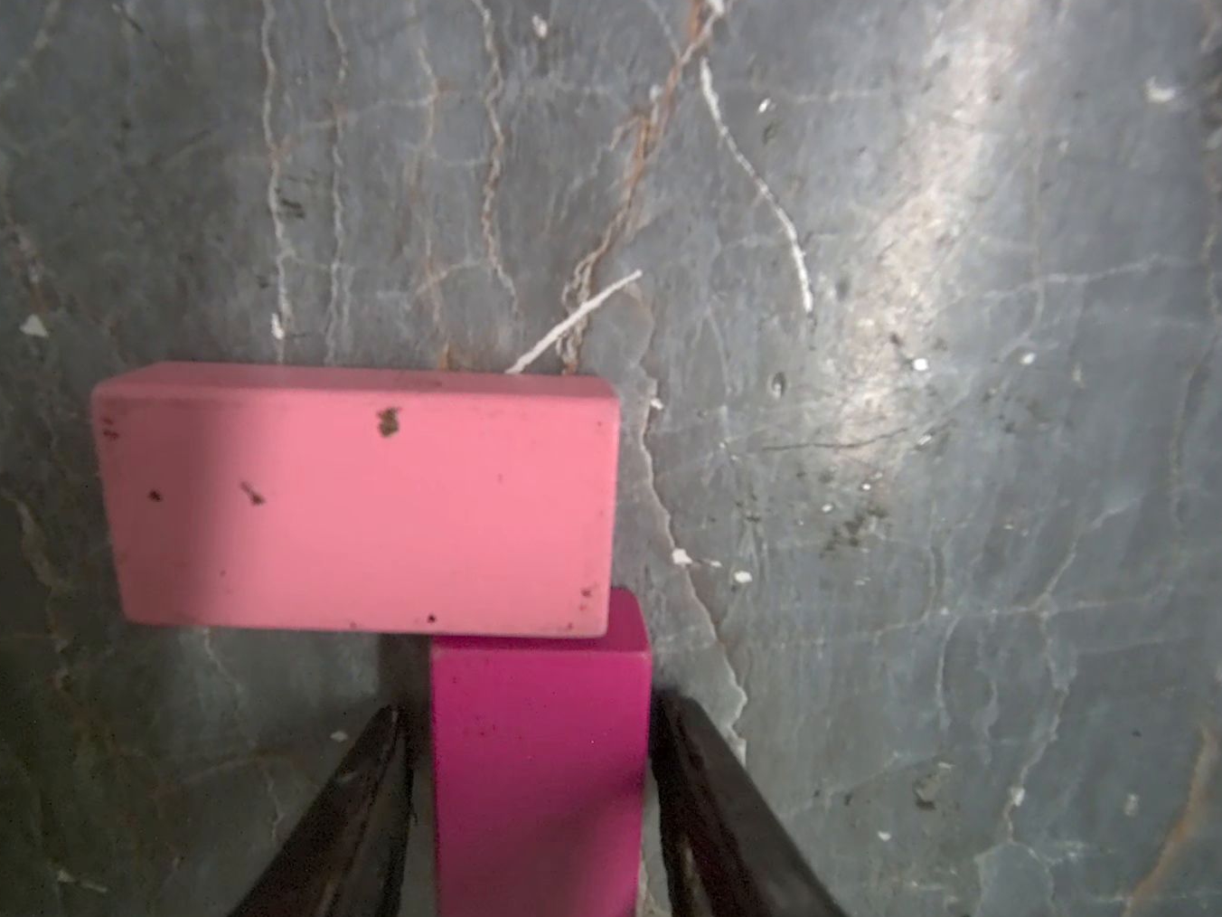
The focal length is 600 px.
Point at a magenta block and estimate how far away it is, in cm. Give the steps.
Pixel: (538, 779)
Edges: (434, 787), (645, 780)
Apparent size = sqrt((645 - 434)^2 + (787 - 780)^2) = 211 px
True size: about 2.8 cm
Distance = focal length * true size / apparent size = 600 * 2.8 / 211 = 8.0 cm
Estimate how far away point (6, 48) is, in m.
0.074
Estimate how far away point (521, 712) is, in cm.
7.7
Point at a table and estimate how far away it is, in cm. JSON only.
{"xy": [984, 357], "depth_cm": 8.3}
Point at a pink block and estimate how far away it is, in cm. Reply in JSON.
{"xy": [361, 497], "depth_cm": 7.1}
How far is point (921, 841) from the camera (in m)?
0.101
